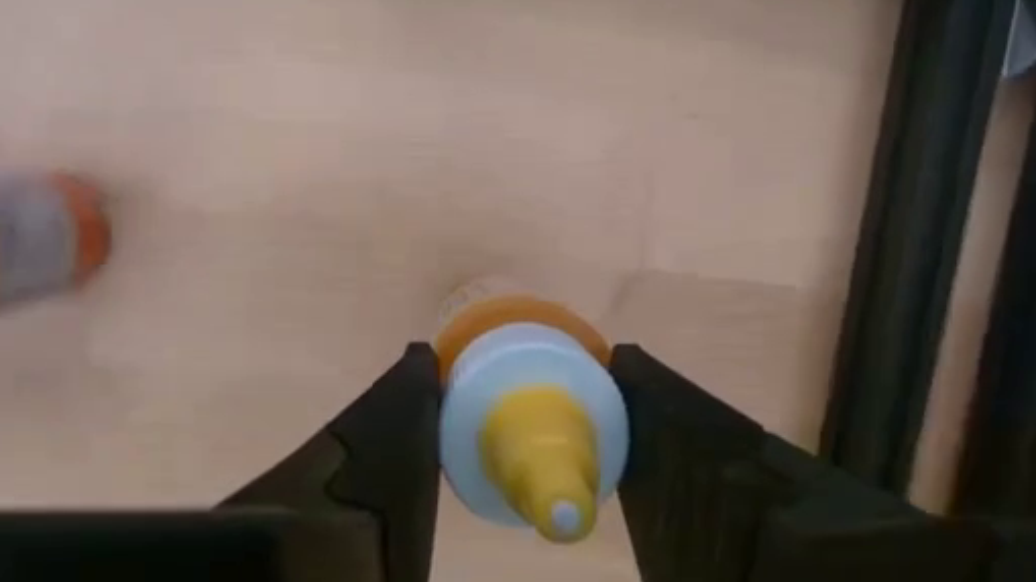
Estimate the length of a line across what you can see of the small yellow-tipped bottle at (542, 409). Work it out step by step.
True size ≈ 2.5 cm
Edges: (442, 415), (623, 405)
Size in the image = √((623 - 442)² + (415 - 405)²) = 181 px
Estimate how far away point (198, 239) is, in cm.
18.9
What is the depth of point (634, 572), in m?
0.221
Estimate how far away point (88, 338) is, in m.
0.189
